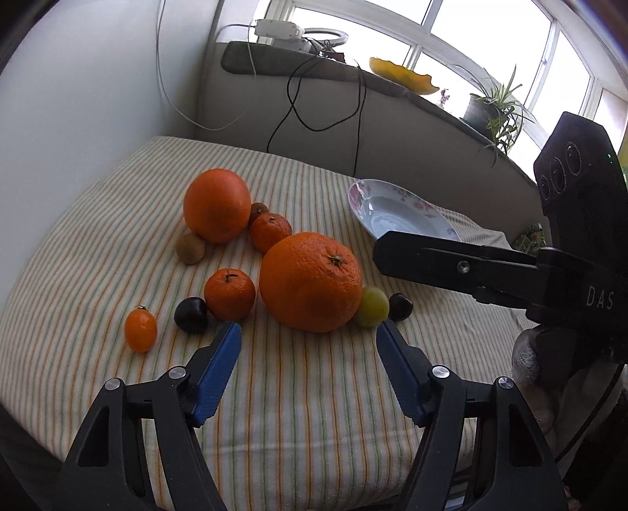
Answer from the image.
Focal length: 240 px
<question>If this image were displayed normally, would the tiny orange tomato near (140, 325) show up on the left or right half?</question>
<answer>left</answer>
<question>If the image is read out row by row starting from the top, is the brown fruit near (190, 247) reached before the tiny orange tomato near (140, 325)?</question>
<answer>yes</answer>
<question>Would the left-right distance between the brown fruit near (190, 247) and the big orange near (310, 277) start shrinking if the brown fruit near (190, 247) rolled toward the left of the picture?</question>
<answer>no</answer>
<question>When the wrist drifts left in the image from above the big orange near (310, 277), is it going away from or toward the brown fruit near (190, 247)?</question>
<answer>toward</answer>
<question>Suppose a robot drags the tiny orange tomato near (140, 325) a little to the right. Relative to the image, is that away from the centre or toward the centre?</question>
<answer>toward the centre</answer>
<question>Would a sleeve tailored to the big orange near (310, 277) be too loose on the brown fruit near (190, 247)?</question>
<answer>yes</answer>
